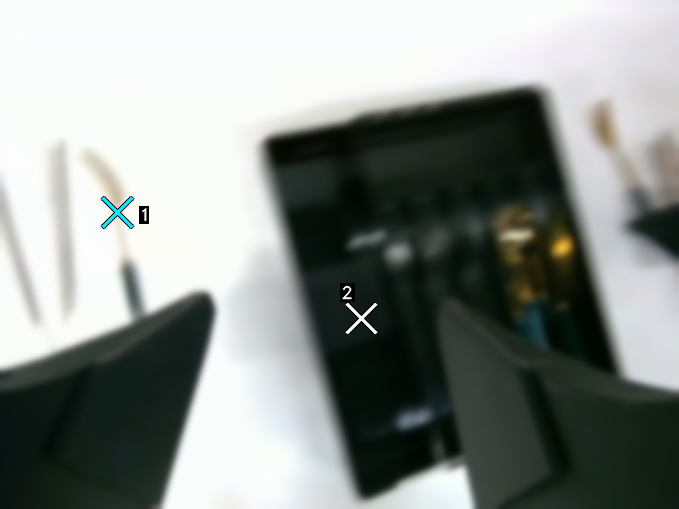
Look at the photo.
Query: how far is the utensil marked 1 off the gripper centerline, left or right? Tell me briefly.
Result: Estimate: 19.3 cm to the left.
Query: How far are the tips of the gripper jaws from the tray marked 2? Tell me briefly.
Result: 26.5 cm, roughly.
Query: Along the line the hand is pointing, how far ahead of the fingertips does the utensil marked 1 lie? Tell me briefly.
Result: 18.1 cm forward.
